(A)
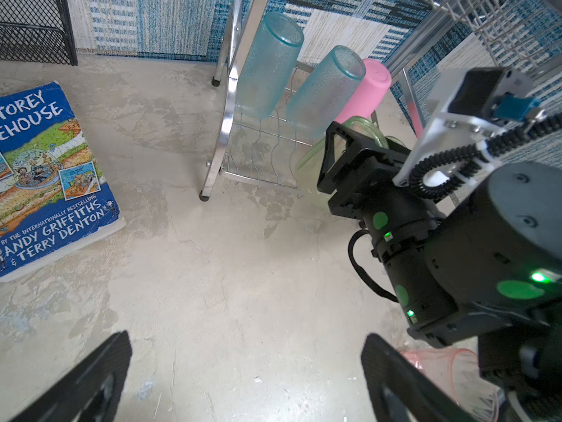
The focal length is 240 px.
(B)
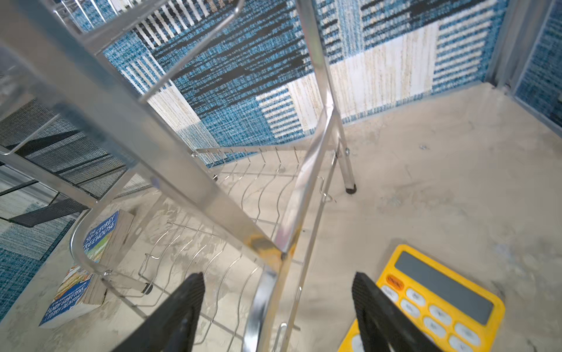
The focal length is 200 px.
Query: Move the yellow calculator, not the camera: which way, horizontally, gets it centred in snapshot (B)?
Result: left
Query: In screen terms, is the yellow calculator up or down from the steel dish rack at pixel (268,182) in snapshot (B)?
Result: down
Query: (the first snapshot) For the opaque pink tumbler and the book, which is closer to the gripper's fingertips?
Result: the book
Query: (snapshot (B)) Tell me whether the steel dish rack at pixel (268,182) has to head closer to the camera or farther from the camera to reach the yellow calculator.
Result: closer
